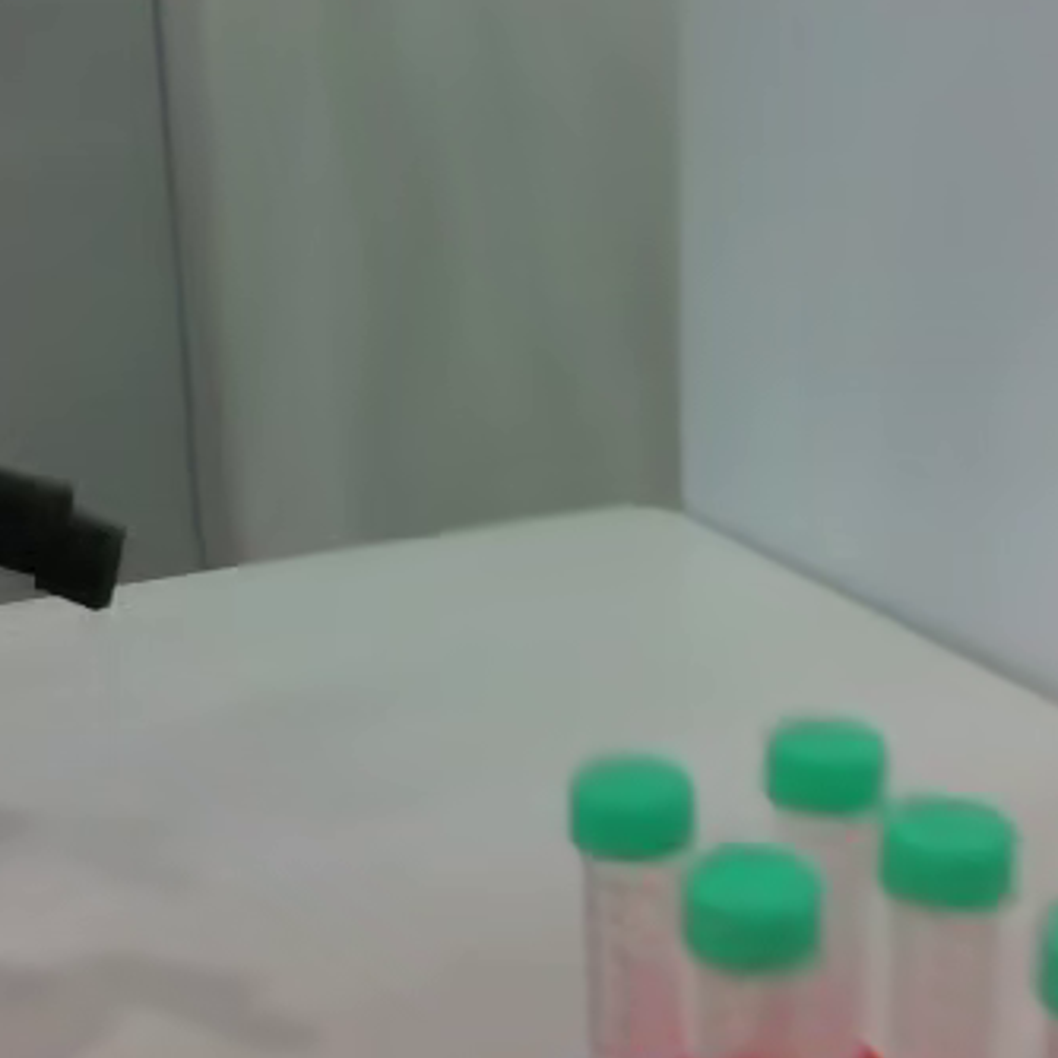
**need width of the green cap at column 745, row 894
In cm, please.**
2.1 cm

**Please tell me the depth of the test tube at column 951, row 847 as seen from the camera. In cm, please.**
32.3 cm

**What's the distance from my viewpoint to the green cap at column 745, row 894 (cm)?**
30.6 cm

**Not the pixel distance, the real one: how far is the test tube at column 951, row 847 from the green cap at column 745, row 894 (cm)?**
4.0 cm

